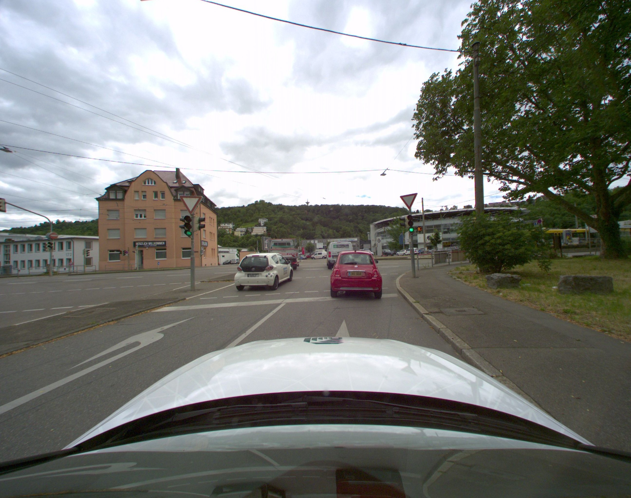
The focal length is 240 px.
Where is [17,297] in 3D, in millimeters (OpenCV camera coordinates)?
(-12068, 1978, 9418)

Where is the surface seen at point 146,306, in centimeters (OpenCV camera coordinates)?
(-483, 163, 658)

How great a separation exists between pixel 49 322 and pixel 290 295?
18.7 feet

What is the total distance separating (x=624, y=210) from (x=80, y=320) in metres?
24.2

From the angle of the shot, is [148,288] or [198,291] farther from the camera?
[148,288]

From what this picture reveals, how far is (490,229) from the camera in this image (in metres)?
9.46

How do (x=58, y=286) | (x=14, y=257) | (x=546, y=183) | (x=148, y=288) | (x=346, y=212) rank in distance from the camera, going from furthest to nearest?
(x=14, y=257)
(x=346, y=212)
(x=546, y=183)
(x=58, y=286)
(x=148, y=288)

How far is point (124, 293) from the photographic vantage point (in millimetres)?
9446

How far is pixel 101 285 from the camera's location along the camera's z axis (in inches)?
481

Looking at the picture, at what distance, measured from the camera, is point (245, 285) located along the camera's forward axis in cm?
870

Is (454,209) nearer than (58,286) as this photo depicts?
No

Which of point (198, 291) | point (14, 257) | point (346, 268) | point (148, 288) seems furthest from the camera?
point (14, 257)

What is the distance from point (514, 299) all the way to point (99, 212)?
174ft

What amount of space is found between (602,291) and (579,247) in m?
40.7

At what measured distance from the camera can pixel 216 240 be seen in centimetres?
5461

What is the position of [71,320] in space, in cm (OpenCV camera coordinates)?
(-560, 163, 533)

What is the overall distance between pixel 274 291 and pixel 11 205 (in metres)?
24.4

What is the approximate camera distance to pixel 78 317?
5646mm

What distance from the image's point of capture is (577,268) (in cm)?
1096

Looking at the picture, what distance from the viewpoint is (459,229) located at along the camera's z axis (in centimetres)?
1012

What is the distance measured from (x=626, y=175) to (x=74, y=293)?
26.5m

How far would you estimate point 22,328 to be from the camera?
4.93 metres
